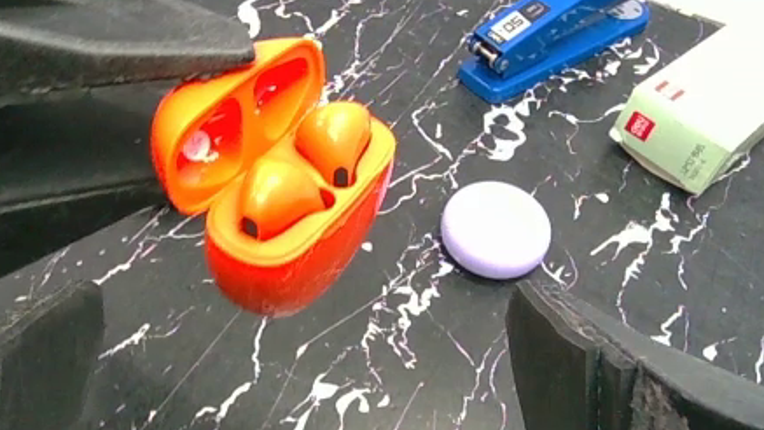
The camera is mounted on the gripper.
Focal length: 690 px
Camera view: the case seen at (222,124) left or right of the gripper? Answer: left
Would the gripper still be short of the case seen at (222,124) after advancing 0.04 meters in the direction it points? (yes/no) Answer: no
